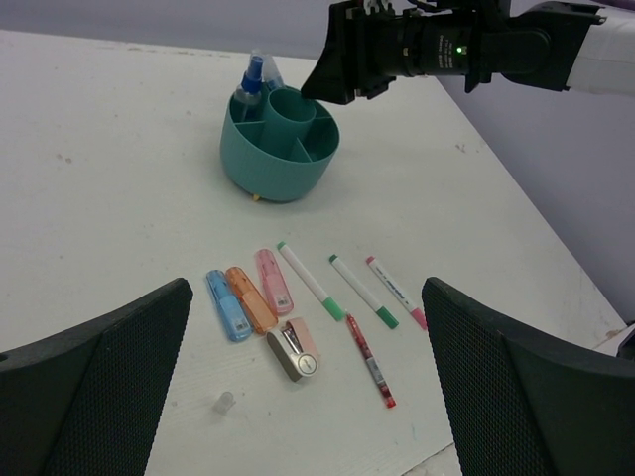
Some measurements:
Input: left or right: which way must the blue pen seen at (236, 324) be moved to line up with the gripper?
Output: right
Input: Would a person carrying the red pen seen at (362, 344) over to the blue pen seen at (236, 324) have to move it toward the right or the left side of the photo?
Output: left
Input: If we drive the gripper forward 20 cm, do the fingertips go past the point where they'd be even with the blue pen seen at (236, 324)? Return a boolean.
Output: true
